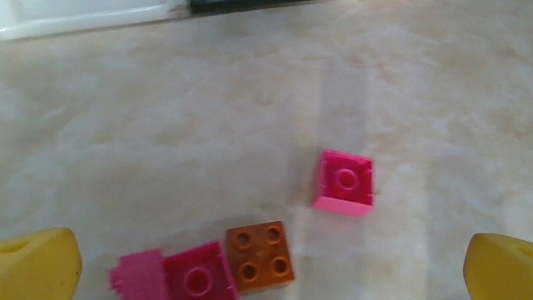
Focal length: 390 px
Suppose the camera were aimed squarely at the orange brick at pixel (262, 254). Which way, left or right, should it pan to center the lone magenta brick at pixel (343, 183)?
Answer: right
Scanning the gripper left-to-right across the camera view, does it line up with the lone magenta brick at pixel (343, 183) before or after crossing where it is now?
Answer: after
